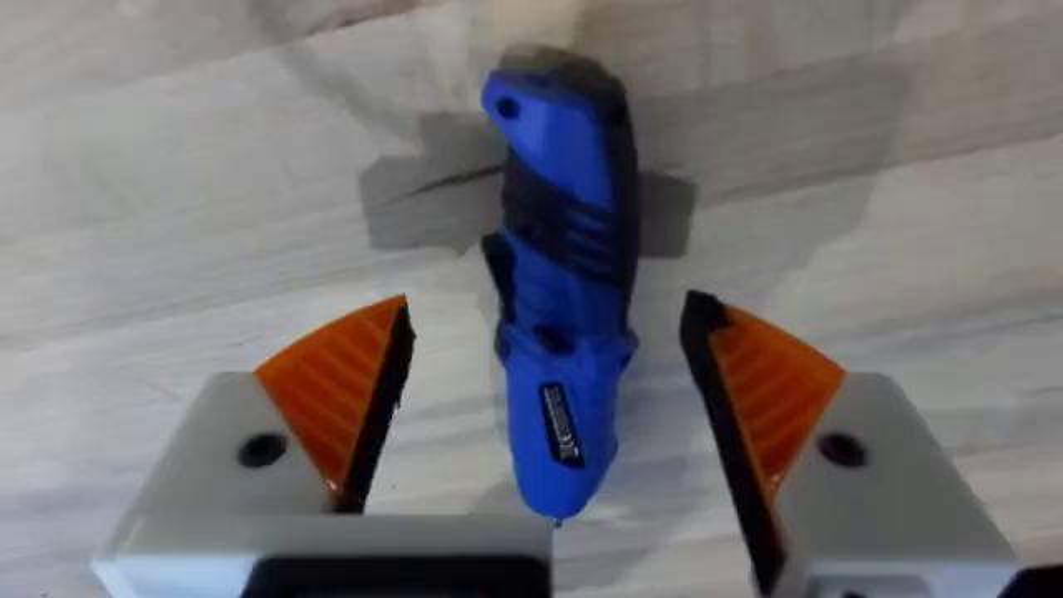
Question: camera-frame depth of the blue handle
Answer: 7.9 inches.

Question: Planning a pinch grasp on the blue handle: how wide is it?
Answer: 1.8 inches.

